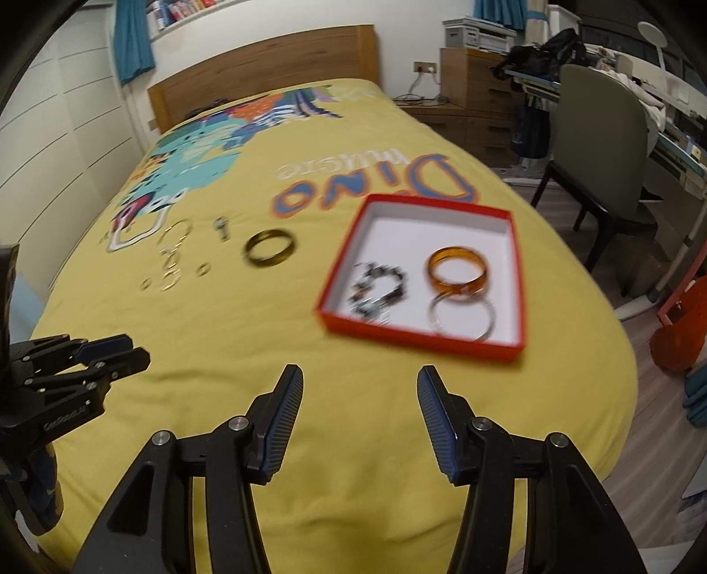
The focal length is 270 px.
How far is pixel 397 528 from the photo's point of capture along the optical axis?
0.16 metres

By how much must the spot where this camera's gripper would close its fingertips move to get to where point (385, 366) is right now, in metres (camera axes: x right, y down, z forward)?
(0.023, 0.023, 0.118)

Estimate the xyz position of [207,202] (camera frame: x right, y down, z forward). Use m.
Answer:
(-0.329, -0.214, 0.494)

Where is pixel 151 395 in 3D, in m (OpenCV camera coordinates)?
(-0.249, 0.112, 0.241)

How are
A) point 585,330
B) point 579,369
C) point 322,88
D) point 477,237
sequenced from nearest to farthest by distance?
point 579,369 → point 585,330 → point 477,237 → point 322,88

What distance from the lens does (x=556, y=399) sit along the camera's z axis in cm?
20.2

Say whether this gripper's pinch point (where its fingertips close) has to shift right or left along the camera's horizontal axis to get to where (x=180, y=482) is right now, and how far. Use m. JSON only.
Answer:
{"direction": "left", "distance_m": 0.050}

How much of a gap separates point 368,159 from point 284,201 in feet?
0.72

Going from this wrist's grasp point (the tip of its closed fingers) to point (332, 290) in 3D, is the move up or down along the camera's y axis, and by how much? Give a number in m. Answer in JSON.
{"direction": "up", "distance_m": 0.049}

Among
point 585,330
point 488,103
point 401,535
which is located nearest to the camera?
point 401,535

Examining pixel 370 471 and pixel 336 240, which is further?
pixel 336 240

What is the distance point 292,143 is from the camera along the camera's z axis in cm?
68.4

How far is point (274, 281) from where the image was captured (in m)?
0.33

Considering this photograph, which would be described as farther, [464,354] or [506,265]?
[506,265]

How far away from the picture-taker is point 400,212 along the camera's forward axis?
0.38m

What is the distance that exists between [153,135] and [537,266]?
2.39m

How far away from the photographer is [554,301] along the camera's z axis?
0.896 feet

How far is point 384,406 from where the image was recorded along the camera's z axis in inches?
8.75

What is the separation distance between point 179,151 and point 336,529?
1443 mm

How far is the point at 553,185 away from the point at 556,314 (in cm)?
177.1

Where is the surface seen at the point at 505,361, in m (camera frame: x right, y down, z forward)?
(0.141, 0.058, 0.234)

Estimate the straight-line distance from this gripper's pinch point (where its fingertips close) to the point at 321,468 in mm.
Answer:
122

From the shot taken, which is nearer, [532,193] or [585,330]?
[585,330]

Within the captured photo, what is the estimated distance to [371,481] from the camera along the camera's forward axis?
18.5 cm

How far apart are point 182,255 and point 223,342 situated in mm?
226

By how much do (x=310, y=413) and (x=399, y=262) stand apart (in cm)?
20.4

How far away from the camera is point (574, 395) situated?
0.20 metres
